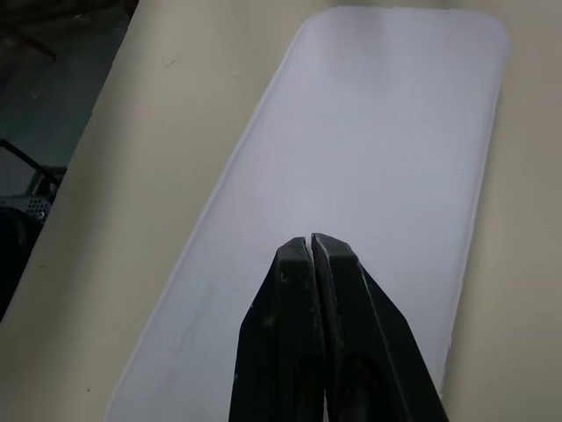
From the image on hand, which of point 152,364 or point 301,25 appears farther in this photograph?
point 301,25

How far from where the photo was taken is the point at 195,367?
3.80 inches

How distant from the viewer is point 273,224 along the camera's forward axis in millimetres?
111

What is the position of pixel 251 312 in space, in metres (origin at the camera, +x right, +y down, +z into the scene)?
(-0.005, 0.020, 0.069)

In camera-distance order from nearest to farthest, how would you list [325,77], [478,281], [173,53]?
1. [478,281]
2. [325,77]
3. [173,53]

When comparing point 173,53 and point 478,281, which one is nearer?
point 478,281

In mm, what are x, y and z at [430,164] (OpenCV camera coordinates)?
(52, -15, 116)

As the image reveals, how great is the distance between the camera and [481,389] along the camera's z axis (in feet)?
0.306

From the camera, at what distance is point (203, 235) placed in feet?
0.411

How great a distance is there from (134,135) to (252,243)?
109mm

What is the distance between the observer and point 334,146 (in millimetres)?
120

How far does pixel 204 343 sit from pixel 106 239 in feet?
0.267

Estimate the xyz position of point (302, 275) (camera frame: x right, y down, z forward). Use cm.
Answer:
(0.5, 1.3, 7.2)

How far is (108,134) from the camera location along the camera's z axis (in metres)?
0.187

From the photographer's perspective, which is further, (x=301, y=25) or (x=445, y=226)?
(x=301, y=25)

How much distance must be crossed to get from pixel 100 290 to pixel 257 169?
8.1 centimetres

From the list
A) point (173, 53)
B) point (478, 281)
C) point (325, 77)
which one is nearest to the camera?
point (478, 281)

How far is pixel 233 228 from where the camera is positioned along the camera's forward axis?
0.115 metres

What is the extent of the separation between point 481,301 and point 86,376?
0.431 ft

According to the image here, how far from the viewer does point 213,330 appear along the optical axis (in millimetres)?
100

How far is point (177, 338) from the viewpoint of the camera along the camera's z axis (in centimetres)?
10.2

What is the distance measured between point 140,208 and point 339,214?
0.093 meters

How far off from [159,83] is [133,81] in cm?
2.0
